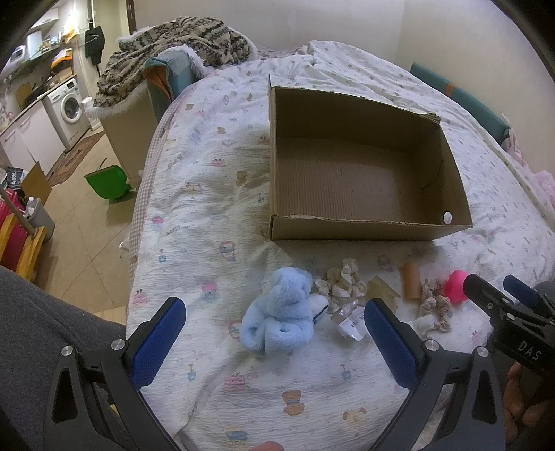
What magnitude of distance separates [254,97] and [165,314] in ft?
2.028

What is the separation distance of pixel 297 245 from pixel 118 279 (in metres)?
0.869

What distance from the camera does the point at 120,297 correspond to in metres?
0.696

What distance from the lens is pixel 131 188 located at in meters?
0.982

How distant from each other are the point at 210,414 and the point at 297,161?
34.9 centimetres

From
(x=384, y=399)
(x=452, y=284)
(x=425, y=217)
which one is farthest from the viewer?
(x=425, y=217)

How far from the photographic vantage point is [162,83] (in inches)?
14.43

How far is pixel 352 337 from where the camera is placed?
19.3 centimetres

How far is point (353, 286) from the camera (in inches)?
9.49

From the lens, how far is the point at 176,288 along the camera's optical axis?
0.744 ft

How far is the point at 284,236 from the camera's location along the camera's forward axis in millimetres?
254

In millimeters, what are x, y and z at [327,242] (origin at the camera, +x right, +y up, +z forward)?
(68, -8, 270)

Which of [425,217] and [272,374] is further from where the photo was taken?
[425,217]

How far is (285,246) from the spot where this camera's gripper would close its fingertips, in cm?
13.3

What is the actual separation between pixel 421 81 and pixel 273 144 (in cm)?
132.0

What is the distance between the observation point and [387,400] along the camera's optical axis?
14.6 centimetres

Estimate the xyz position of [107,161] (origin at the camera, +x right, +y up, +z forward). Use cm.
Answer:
(-130.8, 58.4, 121.4)

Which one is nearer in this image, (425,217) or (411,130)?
(411,130)

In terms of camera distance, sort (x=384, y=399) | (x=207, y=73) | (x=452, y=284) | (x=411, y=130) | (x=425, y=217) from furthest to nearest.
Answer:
1. (x=207, y=73)
2. (x=425, y=217)
3. (x=411, y=130)
4. (x=452, y=284)
5. (x=384, y=399)

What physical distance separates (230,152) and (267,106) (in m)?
0.267

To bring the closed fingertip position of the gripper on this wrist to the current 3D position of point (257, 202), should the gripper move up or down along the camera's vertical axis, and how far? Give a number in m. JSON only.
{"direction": "up", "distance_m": 0.084}

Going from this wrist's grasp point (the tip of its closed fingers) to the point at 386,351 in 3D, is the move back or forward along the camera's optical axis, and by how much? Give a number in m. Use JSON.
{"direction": "back", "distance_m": 0.055}

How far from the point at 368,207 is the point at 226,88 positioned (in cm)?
48.5

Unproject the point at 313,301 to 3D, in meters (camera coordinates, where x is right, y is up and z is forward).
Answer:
(0.037, -0.062, 0.193)

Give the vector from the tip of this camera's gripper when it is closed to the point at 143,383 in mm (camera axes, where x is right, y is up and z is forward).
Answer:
(-50, -21, -75)

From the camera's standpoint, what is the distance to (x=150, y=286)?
21.5 centimetres

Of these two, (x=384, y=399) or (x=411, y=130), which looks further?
(x=411, y=130)
